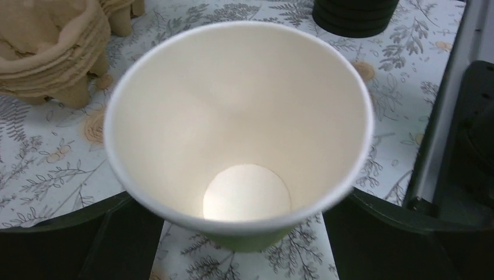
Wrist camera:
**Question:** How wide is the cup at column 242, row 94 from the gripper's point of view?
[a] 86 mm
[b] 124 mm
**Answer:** [a]

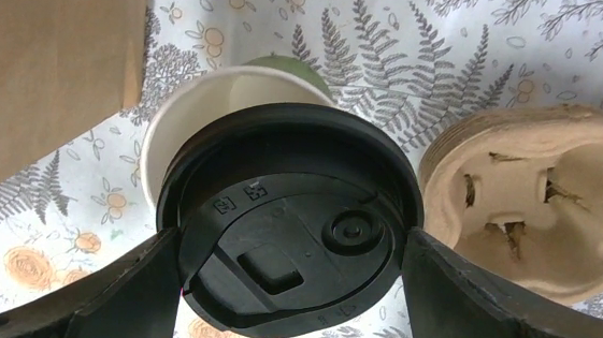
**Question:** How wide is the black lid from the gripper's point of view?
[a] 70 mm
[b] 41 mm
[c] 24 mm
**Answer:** [a]

